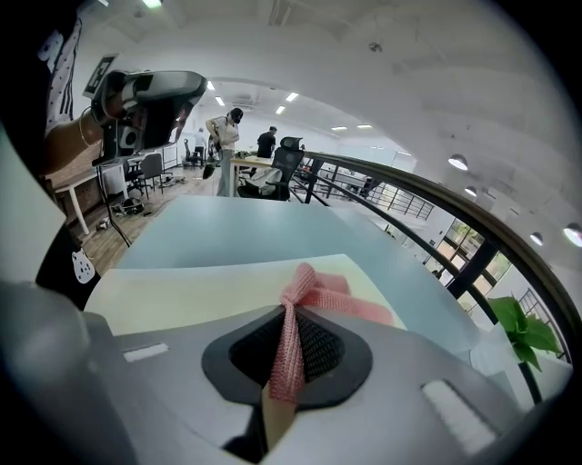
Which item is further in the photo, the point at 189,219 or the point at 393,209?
the point at 393,209

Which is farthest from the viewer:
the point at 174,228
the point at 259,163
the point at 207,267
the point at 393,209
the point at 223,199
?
the point at 393,209

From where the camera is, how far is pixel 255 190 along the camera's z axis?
149.1 centimetres

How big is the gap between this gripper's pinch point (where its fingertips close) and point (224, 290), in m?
0.12

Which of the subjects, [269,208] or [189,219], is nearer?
[189,219]

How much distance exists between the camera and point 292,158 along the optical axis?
150.7 centimetres

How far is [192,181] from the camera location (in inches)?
115.93

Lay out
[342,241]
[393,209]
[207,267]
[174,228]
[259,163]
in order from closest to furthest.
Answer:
[207,267] < [174,228] < [342,241] < [259,163] < [393,209]

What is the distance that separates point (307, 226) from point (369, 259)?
0.20 metres

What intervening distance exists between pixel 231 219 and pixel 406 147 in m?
5.21

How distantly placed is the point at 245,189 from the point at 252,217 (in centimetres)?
132.4

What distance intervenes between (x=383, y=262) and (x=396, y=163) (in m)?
6.34

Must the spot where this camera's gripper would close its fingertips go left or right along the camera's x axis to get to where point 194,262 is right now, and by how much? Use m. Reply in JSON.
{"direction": "left", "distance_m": 0.164}

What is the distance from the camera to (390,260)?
351 millimetres

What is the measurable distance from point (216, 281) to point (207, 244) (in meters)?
0.10

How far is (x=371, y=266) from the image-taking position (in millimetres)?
308

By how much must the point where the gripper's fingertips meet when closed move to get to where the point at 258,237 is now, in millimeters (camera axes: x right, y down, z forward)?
(-67, -50, 210)

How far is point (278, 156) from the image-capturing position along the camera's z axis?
1.66 meters

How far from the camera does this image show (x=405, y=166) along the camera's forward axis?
403.6 centimetres

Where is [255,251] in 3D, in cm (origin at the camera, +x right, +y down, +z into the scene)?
(-7.0, 3.1, 27.5)

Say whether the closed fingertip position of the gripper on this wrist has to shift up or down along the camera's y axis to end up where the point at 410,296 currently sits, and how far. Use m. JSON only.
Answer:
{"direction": "down", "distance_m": 0.084}

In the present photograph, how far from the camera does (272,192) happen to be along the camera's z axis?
1.56 m

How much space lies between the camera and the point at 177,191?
2.27 meters

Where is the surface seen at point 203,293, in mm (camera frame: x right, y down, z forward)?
(-122, 81, 166)

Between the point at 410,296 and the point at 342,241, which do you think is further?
the point at 342,241

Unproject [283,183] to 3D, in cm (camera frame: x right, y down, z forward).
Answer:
(-7.7, -56.8, 143.9)

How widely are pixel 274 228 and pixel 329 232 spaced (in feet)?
0.57
